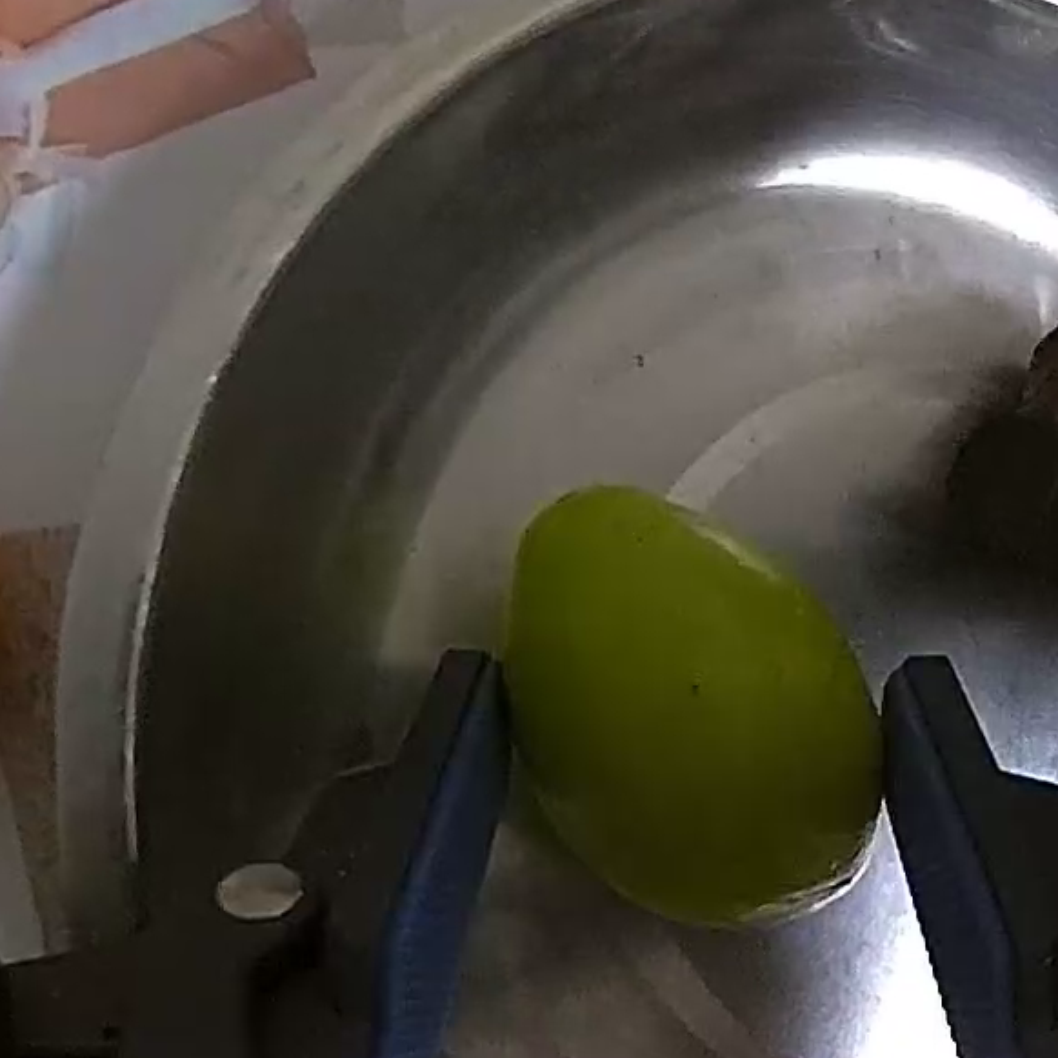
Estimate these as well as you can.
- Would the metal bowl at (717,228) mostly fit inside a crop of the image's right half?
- yes
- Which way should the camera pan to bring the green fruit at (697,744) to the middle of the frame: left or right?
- right
